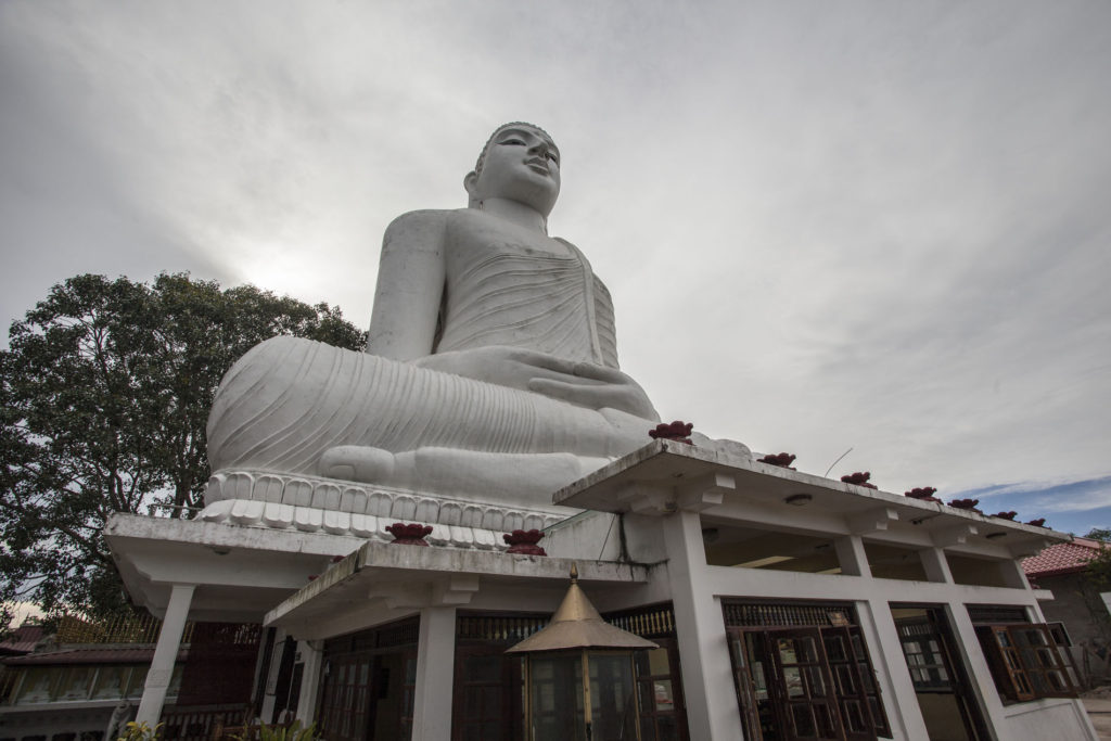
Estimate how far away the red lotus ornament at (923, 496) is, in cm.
521.1
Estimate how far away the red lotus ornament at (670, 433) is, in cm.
376.2
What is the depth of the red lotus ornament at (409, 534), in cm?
367.4
